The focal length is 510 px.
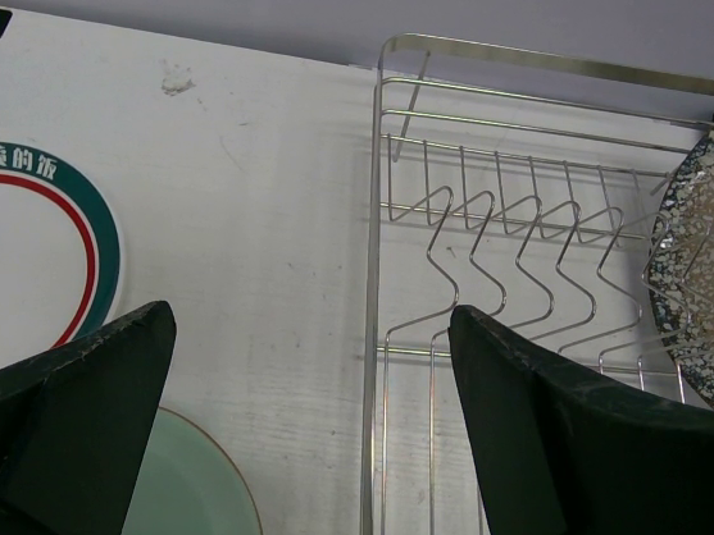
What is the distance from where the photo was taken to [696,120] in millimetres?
459

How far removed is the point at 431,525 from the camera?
32.1 centimetres

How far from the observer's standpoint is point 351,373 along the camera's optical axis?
35.0cm

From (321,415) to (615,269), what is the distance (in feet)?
0.874

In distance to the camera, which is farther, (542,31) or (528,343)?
(542,31)

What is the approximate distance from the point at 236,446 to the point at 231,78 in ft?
0.982

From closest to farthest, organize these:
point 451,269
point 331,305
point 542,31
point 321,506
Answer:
1. point 321,506
2. point 331,305
3. point 451,269
4. point 542,31

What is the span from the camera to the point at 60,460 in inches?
3.43

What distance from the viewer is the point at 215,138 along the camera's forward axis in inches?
15.76

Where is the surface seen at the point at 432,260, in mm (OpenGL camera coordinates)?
(58, 6, -393)

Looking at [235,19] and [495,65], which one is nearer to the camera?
[235,19]

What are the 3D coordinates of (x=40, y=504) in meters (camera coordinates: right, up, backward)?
(-0.053, -0.040, -0.081)

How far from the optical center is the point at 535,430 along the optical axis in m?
0.089

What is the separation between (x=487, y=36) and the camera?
17.04 inches

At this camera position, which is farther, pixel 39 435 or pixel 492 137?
pixel 492 137

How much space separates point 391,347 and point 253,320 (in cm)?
10.0

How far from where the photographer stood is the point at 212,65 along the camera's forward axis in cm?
42.7

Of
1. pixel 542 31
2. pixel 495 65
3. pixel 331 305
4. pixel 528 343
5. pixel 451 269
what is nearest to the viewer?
pixel 528 343

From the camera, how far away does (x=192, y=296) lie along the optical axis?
0.349 metres

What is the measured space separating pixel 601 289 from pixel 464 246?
11.5 centimetres

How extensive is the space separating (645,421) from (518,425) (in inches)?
1.42

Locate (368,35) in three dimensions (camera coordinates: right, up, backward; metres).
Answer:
(0.010, 0.204, -0.437)

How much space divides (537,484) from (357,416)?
0.261 m
